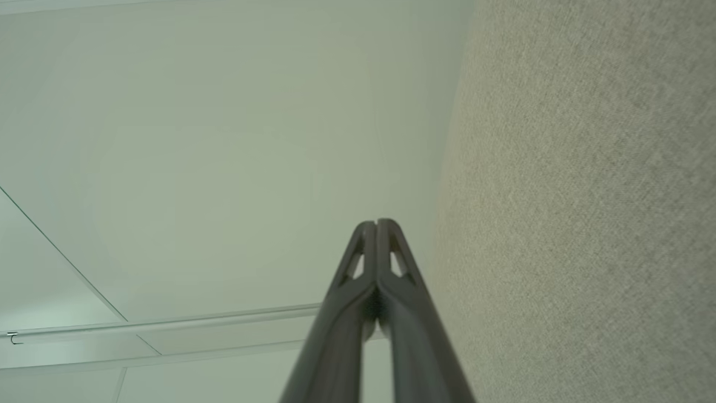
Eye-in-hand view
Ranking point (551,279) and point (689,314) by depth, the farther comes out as point (551,279).
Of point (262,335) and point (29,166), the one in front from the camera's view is point (29,166).
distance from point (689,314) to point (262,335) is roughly 124.5 cm
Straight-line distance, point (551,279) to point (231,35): 63.7 cm.
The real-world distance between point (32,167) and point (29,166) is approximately 0.6 cm.
